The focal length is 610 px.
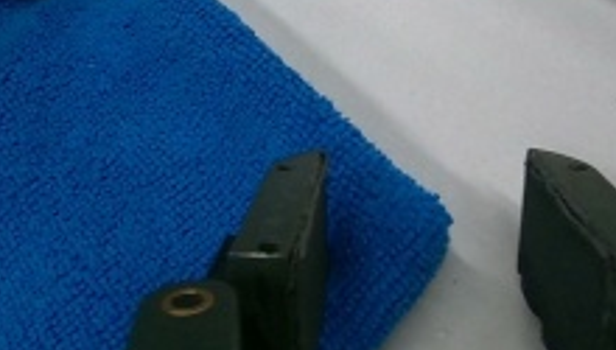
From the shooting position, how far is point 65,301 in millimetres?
103

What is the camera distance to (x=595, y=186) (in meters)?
0.08

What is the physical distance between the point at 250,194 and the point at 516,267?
0.05m

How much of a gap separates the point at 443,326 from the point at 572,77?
0.06m

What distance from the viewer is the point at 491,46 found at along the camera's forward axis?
13.4 centimetres

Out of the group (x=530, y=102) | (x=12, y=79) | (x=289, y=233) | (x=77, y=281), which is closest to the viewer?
(x=289, y=233)

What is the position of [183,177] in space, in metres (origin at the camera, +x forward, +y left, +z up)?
(0.113, 0.022, 0.000)

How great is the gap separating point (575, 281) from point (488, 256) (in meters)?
0.04

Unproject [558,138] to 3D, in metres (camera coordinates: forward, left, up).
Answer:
(0.120, -0.051, 0.007)

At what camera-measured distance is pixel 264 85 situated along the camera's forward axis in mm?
118

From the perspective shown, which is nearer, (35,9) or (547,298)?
(547,298)

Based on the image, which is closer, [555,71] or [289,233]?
[289,233]

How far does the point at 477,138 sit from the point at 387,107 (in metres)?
0.02

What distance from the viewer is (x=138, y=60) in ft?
0.47

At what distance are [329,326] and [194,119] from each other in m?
0.05

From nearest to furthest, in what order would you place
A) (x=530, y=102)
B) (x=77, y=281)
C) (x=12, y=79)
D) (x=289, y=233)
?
(x=289, y=233)
(x=77, y=281)
(x=530, y=102)
(x=12, y=79)

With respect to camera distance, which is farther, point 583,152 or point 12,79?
point 12,79

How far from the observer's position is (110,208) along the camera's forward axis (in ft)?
0.37

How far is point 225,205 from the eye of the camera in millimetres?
105

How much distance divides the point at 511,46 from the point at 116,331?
0.323ft

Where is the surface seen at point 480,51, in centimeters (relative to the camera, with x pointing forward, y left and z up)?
(13.5, -3.9, 2.8)

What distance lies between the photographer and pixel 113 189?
0.379 ft

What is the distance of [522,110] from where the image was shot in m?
0.12
